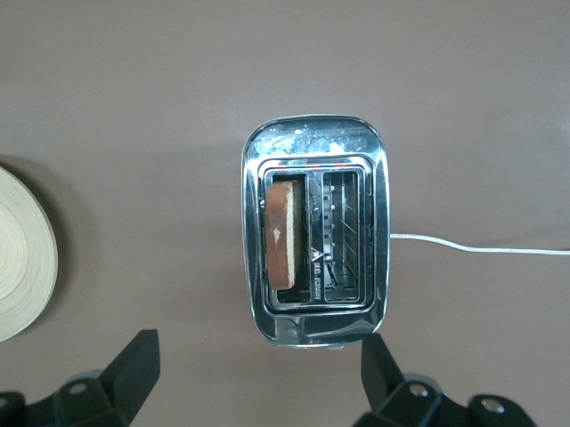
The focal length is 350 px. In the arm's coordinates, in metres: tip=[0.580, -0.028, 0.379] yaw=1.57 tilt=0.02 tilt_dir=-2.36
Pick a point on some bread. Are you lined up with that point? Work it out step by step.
Bread: pixel (283, 200)
Where the gripper would land: (276, 263)
Gap right in the image ≈ 0.007 m
Gap up in the image ≈ 0.057 m
Image right, in the arm's axes = (cos(yaw), sin(yaw)) = (cos(1.57), sin(1.57)) = (0.001, 1.000)
Image up, in the arm's axes = (-sin(yaw), cos(yaw)) = (-1.000, 0.001)
Move = gap right × image right + gap up × image up = 0.007 × (0.001, 1.000) + 0.057 × (-1.000, 0.001) = (-0.057, 0.007) m
Target = tip + move = (0.580, -0.028) + (-0.057, 0.007) = (0.523, -0.021) m
Distance to move = √((-0.057)² + 0.007²) = 0.057 m
Lined up (within 0.02 m)? 0.057 ≥ 0.02, so no
